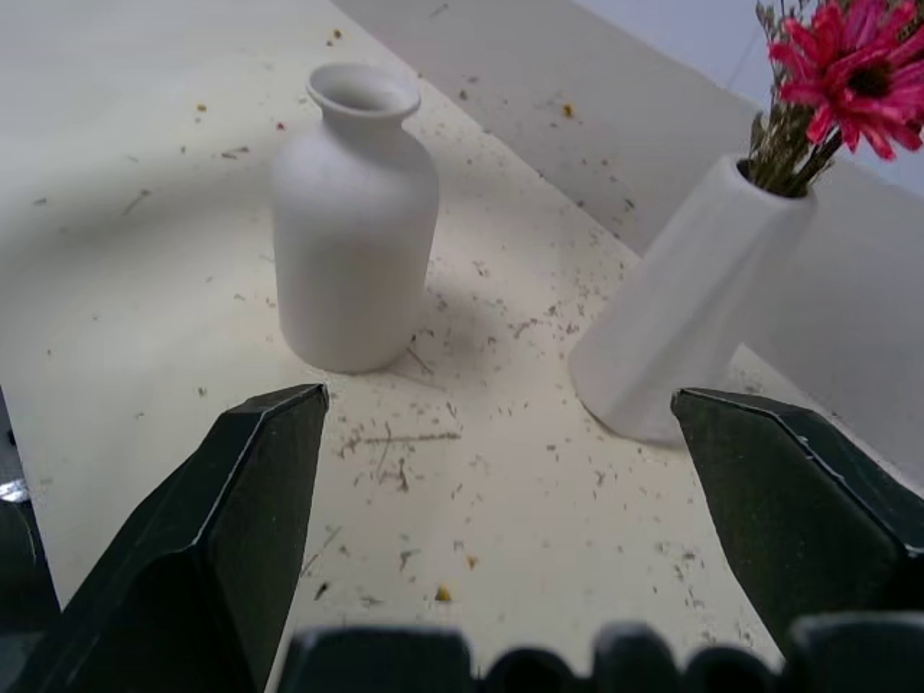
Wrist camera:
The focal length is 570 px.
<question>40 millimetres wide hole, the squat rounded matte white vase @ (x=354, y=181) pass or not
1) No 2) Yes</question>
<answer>1</answer>
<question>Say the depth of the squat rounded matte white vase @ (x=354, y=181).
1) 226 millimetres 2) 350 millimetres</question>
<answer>1</answer>
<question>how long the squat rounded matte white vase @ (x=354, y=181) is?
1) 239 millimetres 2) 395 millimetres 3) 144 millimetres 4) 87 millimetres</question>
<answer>3</answer>
